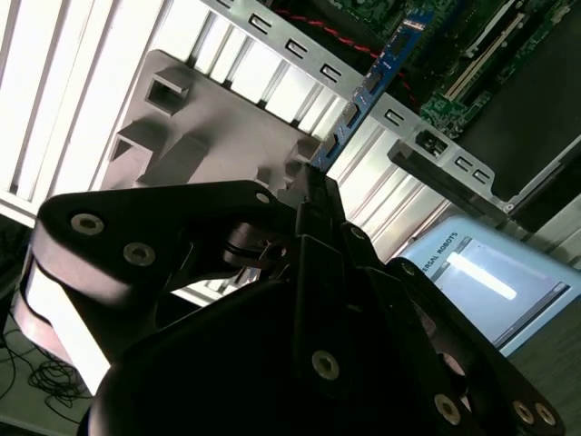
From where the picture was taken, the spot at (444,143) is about 20.9 cm away.
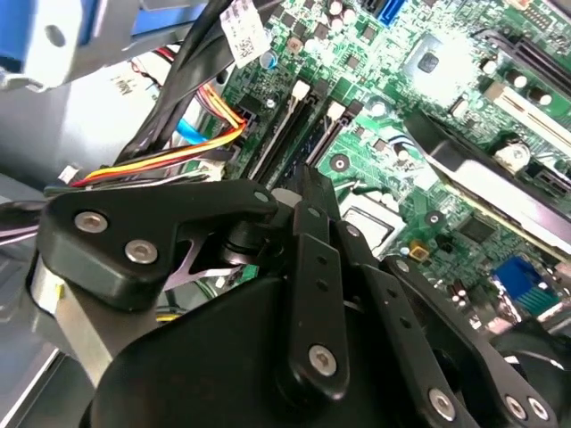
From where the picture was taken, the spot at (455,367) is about 9.4 cm away.
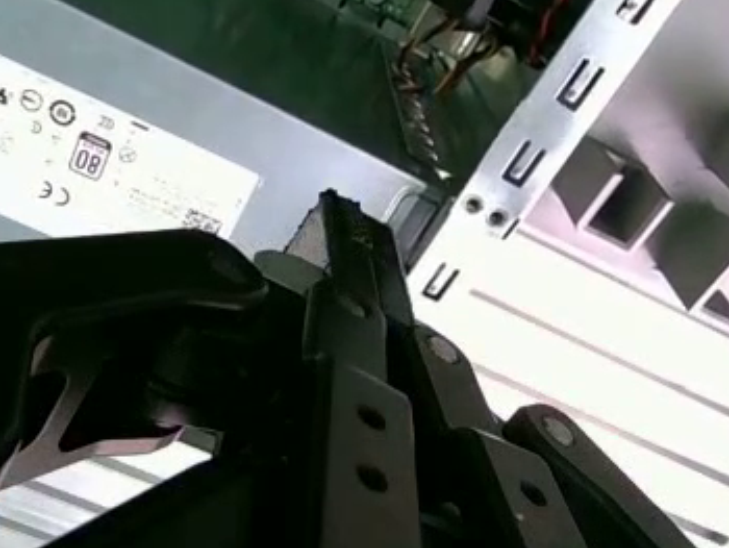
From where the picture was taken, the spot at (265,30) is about 26.5 cm away.
